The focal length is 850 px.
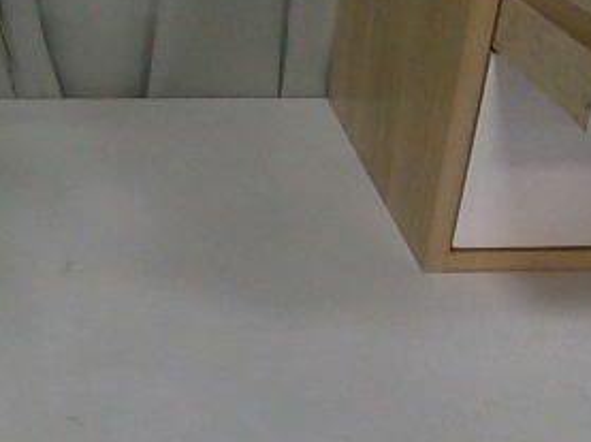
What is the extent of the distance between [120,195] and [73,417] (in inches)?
8.46

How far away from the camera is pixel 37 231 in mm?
473

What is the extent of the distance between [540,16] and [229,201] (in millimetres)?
228

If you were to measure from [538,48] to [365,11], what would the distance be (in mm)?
228

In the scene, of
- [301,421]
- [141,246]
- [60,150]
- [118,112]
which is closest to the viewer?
[301,421]

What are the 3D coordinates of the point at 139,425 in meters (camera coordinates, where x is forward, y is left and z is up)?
(0.328, 0.062, -0.081)

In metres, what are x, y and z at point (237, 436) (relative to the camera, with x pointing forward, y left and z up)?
(0.326, 0.023, -0.084)

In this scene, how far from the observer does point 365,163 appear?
0.57 meters

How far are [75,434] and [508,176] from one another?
23.9 centimetres

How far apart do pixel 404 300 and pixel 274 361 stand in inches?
3.35

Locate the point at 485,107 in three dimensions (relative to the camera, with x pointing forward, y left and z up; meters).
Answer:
(0.407, -0.087, 0.051)

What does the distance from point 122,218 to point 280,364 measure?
6.55 inches

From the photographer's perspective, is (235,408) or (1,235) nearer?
(235,408)

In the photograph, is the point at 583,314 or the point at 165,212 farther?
the point at 165,212

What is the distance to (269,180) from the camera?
0.55 m

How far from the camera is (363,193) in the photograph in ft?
1.76

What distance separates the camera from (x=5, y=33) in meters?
0.62

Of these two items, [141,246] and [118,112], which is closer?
[141,246]

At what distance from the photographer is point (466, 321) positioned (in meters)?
0.41

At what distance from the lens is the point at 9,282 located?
16.59 inches

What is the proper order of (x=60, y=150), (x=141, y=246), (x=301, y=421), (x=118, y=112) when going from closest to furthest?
(x=301, y=421), (x=141, y=246), (x=60, y=150), (x=118, y=112)

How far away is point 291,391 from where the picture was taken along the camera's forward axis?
13.93 inches

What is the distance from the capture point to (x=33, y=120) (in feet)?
2.07
